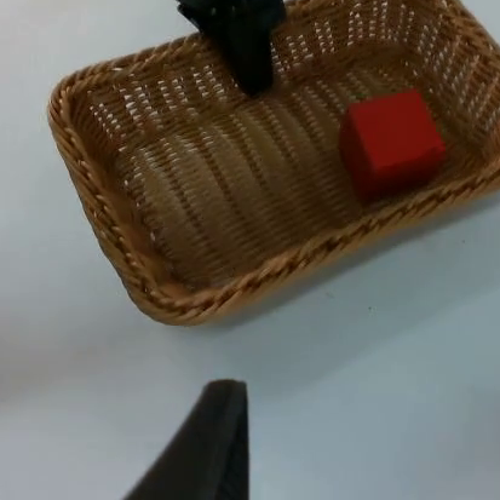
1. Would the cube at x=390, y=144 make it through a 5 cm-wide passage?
no
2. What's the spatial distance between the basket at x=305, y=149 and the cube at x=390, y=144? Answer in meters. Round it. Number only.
0.08
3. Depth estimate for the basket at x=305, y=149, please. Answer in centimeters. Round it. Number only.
55
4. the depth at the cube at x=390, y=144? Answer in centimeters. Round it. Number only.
48
